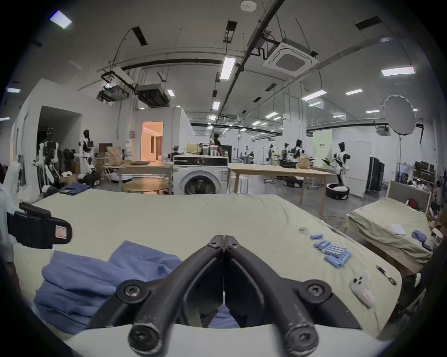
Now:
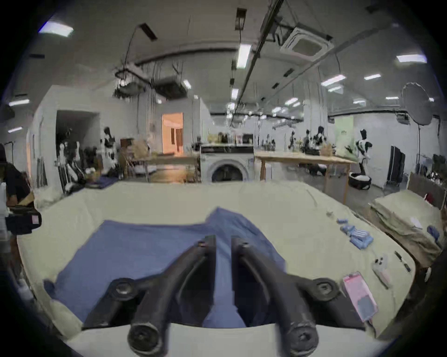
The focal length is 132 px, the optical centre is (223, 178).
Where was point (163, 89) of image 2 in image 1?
[146, 96]
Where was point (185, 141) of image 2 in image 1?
[163, 150]
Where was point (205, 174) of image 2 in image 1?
[177, 185]
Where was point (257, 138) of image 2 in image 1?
[236, 150]
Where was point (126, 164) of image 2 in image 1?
[103, 170]
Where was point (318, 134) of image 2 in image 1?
[296, 147]
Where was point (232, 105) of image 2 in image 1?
[214, 116]
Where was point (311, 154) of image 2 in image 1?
[288, 166]
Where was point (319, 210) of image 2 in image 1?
[291, 226]
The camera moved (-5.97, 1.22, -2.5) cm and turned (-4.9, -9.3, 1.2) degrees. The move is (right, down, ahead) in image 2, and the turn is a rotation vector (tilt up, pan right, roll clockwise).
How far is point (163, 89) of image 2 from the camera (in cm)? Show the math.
Same point in image 1: (146, 96)
Lens distortion: too large to triangulate
Estimated depth ≈ 427.0 cm
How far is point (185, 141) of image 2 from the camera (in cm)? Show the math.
Same point in image 1: (163, 150)
Lens distortion: too large to triangulate
Estimated depth ≈ 608.8 cm
